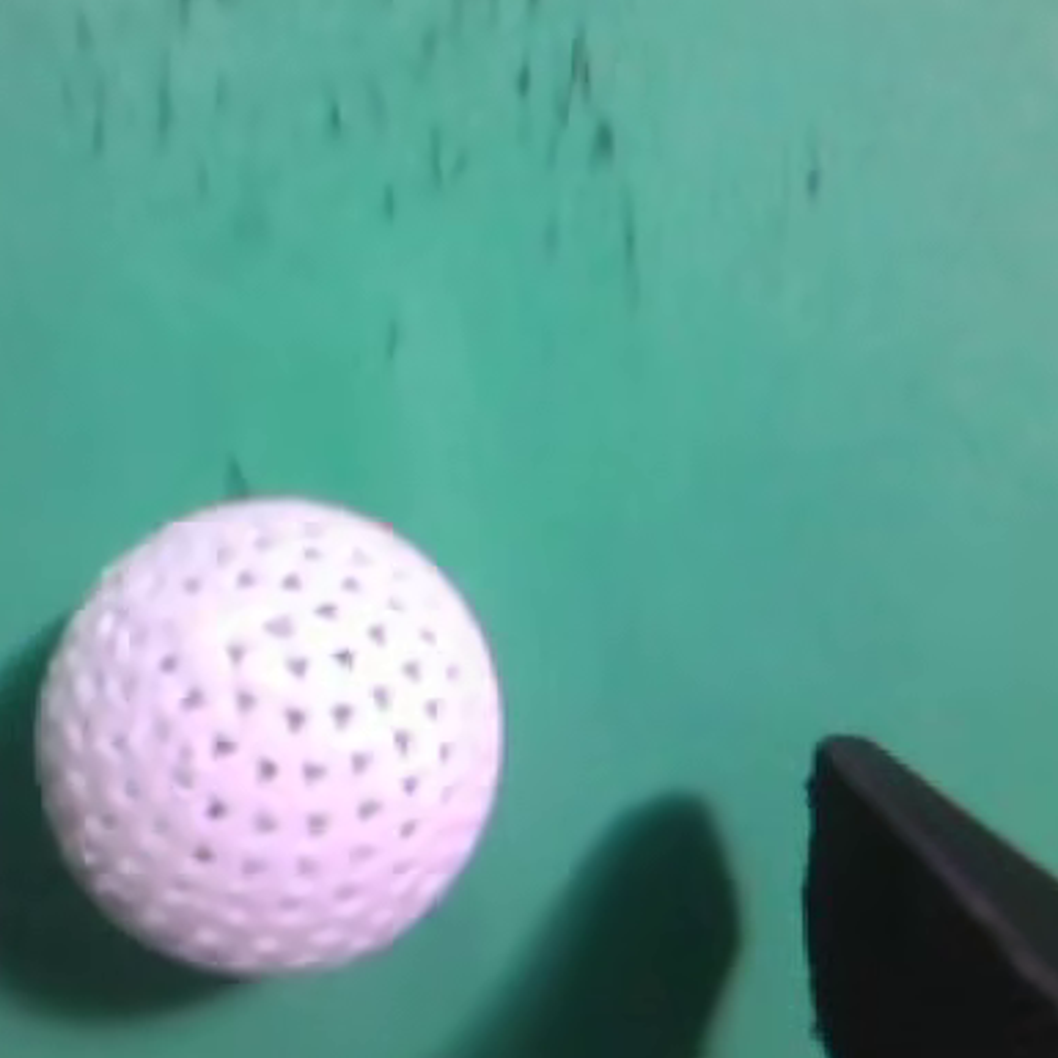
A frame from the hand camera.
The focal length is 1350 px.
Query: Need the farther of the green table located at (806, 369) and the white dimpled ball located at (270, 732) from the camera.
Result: Looks like the green table.
